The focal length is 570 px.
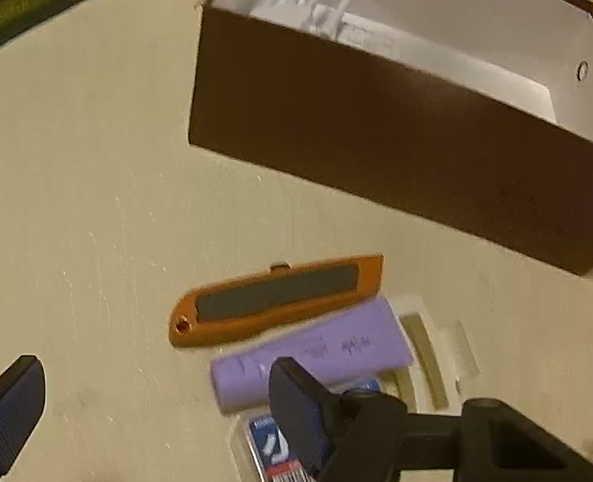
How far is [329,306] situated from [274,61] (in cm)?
14.9

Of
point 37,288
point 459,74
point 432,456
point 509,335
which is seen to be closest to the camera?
point 432,456

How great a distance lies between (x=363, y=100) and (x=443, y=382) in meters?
0.172

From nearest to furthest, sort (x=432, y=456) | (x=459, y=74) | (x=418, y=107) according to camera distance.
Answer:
(x=432, y=456) < (x=418, y=107) < (x=459, y=74)

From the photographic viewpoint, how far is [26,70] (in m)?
0.404

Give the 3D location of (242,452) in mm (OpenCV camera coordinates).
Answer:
(-25, 113, 289)

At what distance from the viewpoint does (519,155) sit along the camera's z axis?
1.137 feet

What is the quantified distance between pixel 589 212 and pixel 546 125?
0.090 meters

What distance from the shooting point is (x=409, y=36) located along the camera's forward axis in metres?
0.549

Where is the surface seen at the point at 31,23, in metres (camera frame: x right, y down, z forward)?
(-0.224, -0.193, 0.429)

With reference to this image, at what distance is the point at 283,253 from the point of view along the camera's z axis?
36.6 centimetres

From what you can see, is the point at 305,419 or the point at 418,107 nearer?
the point at 305,419

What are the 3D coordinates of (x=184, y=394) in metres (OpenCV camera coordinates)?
(-0.059, 0.084, 0.297)

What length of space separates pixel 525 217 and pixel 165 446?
28.8 cm

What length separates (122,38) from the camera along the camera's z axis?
0.449 meters

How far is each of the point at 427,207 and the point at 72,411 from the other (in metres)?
0.273

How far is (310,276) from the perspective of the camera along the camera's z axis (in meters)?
0.342

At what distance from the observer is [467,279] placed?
39.3 centimetres

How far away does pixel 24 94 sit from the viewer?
0.388m

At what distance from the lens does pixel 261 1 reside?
20.67 inches

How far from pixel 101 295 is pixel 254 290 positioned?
0.090 metres

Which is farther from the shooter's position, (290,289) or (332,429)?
(290,289)

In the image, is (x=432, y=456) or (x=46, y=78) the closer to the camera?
(x=432, y=456)
